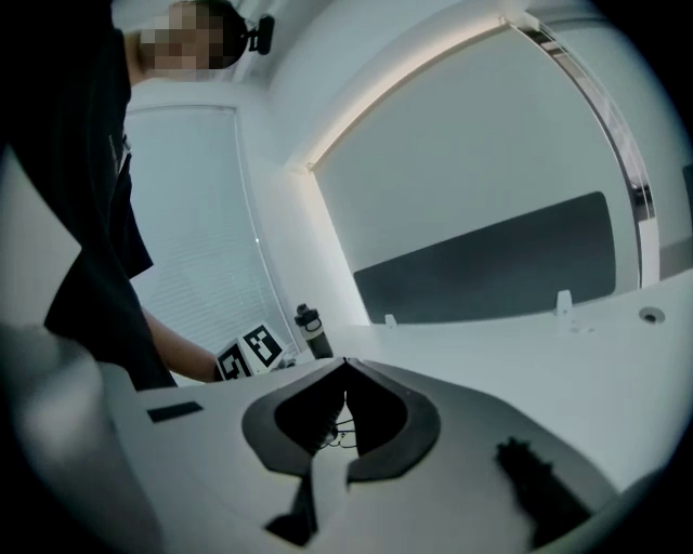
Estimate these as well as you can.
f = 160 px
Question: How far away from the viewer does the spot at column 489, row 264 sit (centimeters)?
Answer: 33.5 centimeters

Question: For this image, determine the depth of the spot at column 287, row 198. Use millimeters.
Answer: 806 millimeters

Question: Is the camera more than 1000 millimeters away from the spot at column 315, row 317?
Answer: no

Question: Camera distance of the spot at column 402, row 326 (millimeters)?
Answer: 583 millimeters

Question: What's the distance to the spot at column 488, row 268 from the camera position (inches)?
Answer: 13.4 inches

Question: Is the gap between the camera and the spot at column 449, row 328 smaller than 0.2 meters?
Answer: no

